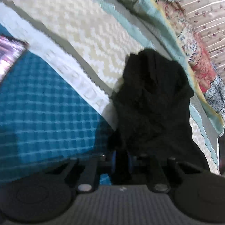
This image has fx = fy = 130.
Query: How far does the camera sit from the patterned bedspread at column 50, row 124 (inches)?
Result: ~5.5 inches
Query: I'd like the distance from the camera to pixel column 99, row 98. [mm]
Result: ~198 millimetres
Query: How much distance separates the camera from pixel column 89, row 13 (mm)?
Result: ~266 millimetres
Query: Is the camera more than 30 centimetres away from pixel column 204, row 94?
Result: yes
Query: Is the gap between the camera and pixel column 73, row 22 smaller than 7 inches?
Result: no
